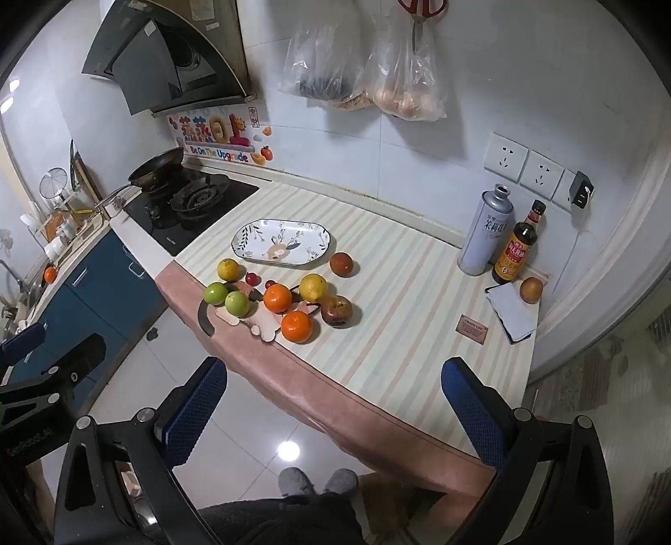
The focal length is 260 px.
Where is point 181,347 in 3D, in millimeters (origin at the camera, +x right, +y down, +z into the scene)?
(-938, 381, 1374)

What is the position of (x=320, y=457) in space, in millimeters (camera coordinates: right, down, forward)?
(-61, 799, 1013)

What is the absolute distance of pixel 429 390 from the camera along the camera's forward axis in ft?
1.481

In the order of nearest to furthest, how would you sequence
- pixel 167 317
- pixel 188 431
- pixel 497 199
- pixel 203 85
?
1. pixel 188 431
2. pixel 497 199
3. pixel 203 85
4. pixel 167 317

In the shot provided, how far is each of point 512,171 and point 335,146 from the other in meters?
0.484

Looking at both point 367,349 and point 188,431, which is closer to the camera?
point 188,431

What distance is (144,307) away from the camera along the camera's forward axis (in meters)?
1.354

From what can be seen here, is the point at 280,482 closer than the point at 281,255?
No

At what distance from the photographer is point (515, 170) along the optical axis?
423mm

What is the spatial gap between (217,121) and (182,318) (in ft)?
2.614

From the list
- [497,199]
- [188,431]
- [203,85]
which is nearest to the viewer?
[188,431]

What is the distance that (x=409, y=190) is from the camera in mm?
654

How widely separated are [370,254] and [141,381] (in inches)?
62.33

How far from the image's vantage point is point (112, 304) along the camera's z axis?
1111 millimetres

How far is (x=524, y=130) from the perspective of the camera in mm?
349

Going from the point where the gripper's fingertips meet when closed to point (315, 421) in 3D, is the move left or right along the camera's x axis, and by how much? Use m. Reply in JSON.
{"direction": "left", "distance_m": 0.038}

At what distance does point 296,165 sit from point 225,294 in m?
0.510

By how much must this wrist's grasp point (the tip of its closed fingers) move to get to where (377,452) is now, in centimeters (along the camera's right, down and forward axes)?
(7.8, 26.3, 26.3)

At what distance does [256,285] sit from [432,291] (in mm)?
430

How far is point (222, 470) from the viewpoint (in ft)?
3.126

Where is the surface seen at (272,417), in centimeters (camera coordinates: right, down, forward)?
(-30.2, 64.8, 113.5)

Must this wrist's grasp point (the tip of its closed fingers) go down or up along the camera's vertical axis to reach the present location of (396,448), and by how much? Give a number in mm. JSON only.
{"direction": "down", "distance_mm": 257}

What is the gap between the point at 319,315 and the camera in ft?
1.861

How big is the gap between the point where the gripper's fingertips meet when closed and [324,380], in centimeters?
38.0

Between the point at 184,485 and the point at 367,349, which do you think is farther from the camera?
the point at 184,485

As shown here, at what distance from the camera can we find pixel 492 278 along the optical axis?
23.71 inches

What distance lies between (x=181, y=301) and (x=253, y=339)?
0.256 meters
